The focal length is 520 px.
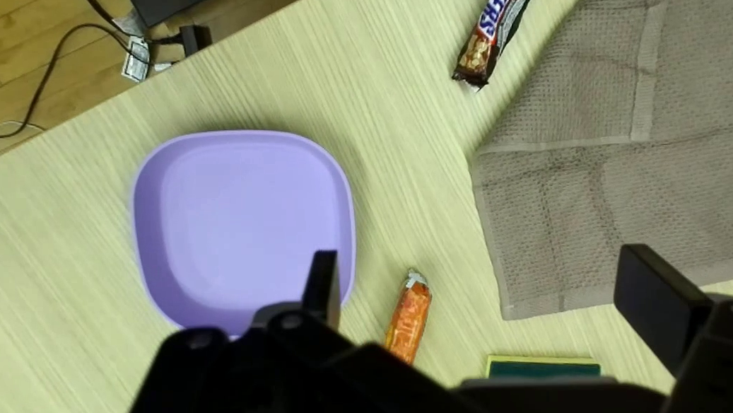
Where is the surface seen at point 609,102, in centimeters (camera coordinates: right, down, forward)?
(20.9, -8.9, 43.8)

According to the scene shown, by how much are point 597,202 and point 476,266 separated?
4.92 inches

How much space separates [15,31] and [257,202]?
980mm

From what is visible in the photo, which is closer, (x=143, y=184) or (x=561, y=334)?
(x=143, y=184)

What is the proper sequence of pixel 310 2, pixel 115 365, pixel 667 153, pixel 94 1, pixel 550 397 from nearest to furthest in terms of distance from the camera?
pixel 550 397 < pixel 310 2 < pixel 667 153 < pixel 115 365 < pixel 94 1

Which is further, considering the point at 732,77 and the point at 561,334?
the point at 561,334

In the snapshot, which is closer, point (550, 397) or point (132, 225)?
point (550, 397)

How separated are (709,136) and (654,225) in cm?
9.0

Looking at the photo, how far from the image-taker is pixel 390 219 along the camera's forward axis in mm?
469

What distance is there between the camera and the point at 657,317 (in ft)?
0.433

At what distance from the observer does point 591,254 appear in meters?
0.479

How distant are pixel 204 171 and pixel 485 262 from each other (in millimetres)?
268

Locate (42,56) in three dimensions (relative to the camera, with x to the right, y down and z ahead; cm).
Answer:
(-68.8, -32.0, 112.2)

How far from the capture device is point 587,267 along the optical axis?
48.1 cm

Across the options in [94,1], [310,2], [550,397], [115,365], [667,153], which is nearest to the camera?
[550,397]

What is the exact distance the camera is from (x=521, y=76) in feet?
1.441

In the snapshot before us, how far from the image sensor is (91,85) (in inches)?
44.93

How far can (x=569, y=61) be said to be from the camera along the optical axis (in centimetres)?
41.4

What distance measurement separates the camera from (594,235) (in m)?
0.474

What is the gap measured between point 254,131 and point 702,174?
397 millimetres

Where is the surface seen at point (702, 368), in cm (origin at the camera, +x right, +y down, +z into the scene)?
(5.7, 2.7, 8.5)

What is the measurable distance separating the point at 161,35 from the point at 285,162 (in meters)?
0.818

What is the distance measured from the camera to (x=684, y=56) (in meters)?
0.432
